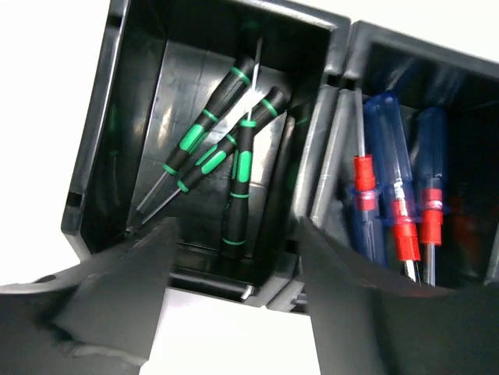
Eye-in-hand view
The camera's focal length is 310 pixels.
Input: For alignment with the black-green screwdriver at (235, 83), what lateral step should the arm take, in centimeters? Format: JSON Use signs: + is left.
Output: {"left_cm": 0.5}
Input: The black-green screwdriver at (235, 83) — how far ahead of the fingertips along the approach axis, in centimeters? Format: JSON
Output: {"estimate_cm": 11.4}
